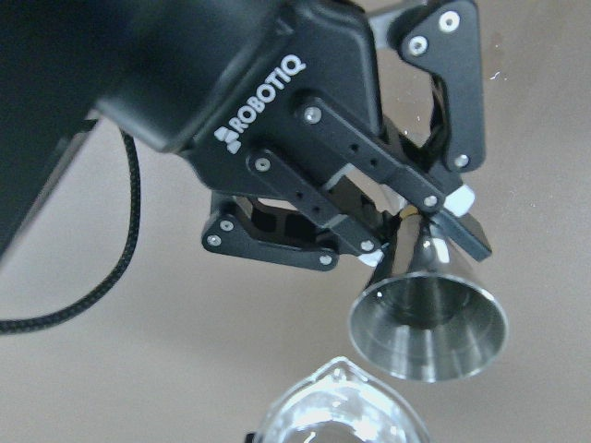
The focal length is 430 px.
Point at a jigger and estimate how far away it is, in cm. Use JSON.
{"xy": [429, 318], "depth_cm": 15.8}
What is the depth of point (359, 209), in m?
0.18
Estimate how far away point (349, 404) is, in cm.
12.7
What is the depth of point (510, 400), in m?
0.46
